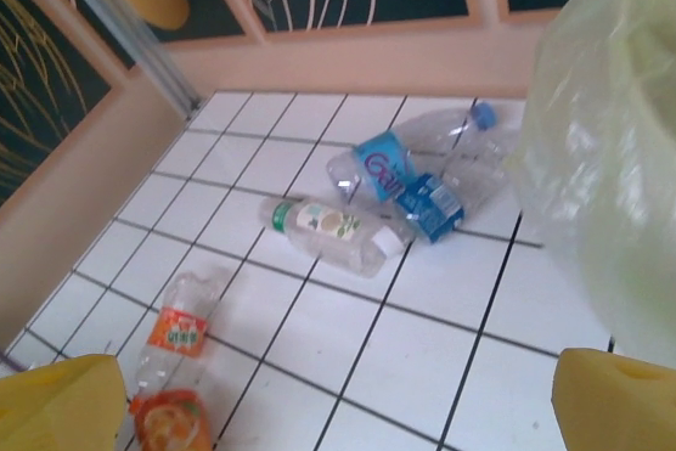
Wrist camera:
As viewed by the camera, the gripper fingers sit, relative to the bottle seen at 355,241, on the left.
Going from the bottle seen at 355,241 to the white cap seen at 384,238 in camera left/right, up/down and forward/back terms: 2.9 cm to the right, 0.2 cm up and 0.0 cm back.
